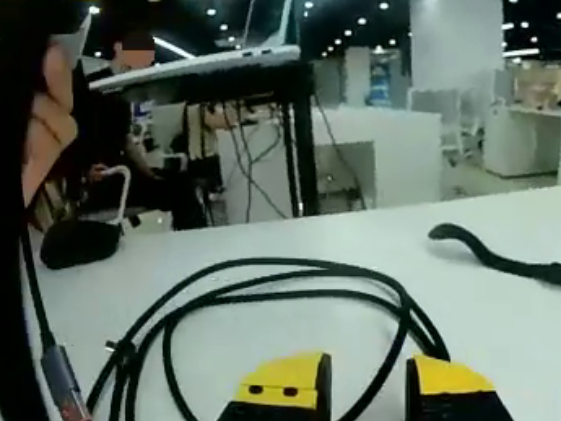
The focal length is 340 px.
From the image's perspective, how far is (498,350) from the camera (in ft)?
0.440

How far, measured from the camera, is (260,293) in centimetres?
22.7

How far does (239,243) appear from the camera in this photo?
0.314 metres

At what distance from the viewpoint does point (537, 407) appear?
0.310 ft

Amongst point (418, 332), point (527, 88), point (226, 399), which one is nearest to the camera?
point (226, 399)

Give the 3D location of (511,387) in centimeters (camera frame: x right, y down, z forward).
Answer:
(9.3, 8.1, 11.0)

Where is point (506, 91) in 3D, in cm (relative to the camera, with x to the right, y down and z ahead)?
(237.3, -130.1, 295.8)

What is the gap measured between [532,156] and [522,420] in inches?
149.10

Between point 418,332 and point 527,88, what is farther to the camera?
point 527,88

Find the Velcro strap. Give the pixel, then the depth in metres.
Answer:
(514, 262), 0.198 metres

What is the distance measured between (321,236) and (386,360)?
0.171 m

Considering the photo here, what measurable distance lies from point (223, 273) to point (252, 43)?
449mm

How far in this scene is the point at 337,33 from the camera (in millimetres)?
4691

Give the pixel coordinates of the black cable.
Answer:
(269, 295)

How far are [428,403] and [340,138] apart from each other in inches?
70.25

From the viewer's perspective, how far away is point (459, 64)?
3.824 meters

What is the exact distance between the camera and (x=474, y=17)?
3.641m

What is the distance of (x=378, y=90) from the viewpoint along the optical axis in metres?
4.762

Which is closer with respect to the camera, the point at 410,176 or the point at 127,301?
the point at 127,301
